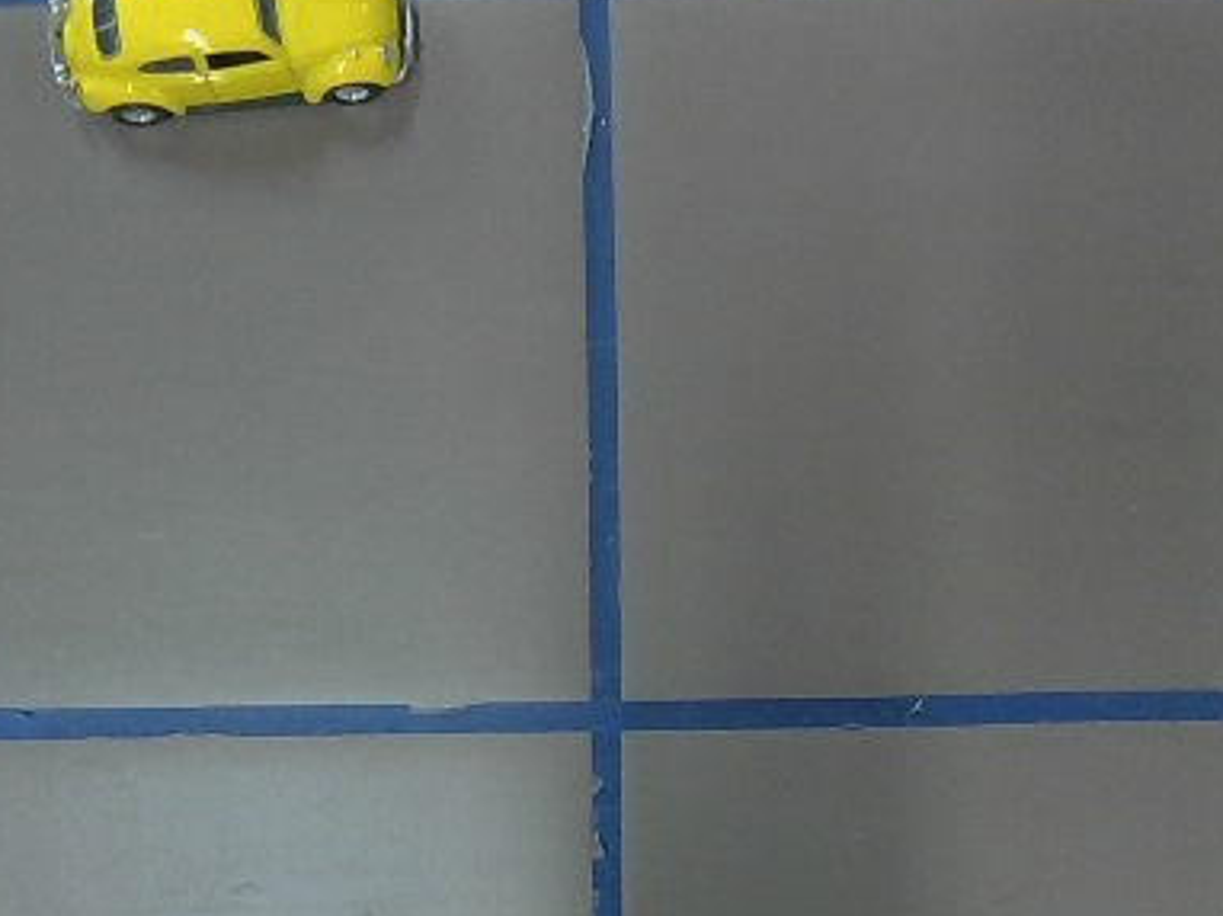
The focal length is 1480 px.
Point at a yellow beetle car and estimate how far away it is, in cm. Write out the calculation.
Pixel: (184, 27)
Edges: (53, 44), (410, 7)
Size in pixels = √((410 − 53)² + (44 − 7)²) = 359 px
Real size ≈ 11.2 cm
Distance = focal length × real size / size in pixels = 1480 × 11.2 / 359 = 46.2 cm
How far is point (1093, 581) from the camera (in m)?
0.485
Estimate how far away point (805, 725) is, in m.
0.487
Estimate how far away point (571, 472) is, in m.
0.486
